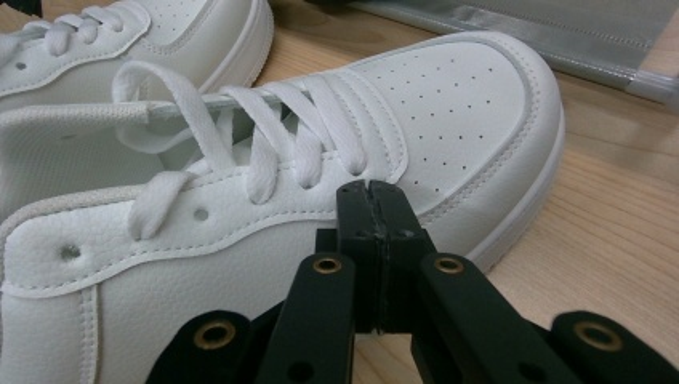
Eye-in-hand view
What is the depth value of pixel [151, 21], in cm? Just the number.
19.1
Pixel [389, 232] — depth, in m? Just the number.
0.078
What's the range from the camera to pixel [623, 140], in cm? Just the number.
16.1
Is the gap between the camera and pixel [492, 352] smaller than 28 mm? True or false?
False
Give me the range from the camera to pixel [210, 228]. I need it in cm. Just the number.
9.4
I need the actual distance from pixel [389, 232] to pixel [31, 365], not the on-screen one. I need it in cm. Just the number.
8.7
